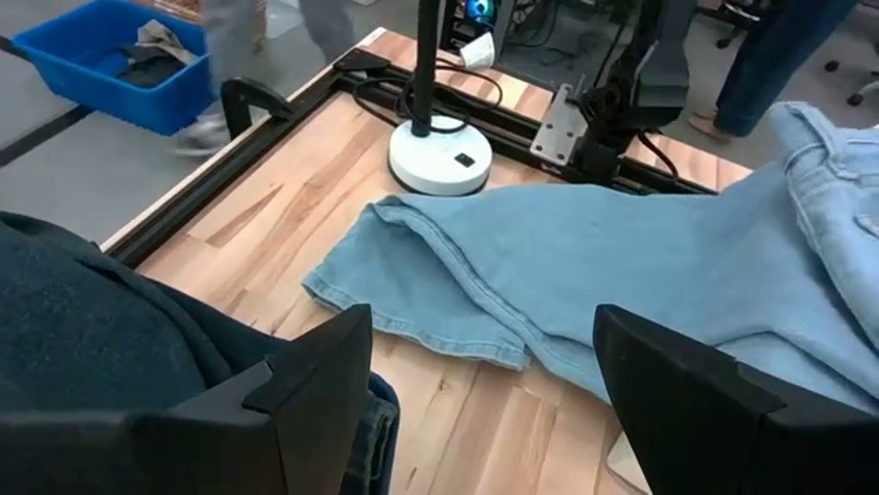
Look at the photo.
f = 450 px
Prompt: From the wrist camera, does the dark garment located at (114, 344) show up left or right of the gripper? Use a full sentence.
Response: From the hand's current position, the dark garment located at (114, 344) is to the left.

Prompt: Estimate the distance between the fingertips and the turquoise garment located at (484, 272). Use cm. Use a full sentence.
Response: The distance separating the turquoise garment located at (484, 272) from the fingertips is 31.4 centimeters.

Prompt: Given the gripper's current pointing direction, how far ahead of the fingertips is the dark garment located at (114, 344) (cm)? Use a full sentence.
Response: For the fingertips to be even with the dark garment located at (114, 344), the arm must advance 7.3 centimeters.

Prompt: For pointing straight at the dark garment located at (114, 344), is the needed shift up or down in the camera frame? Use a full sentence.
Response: To point right at the dark garment located at (114, 344), the image-frame shift for the gripper is down.

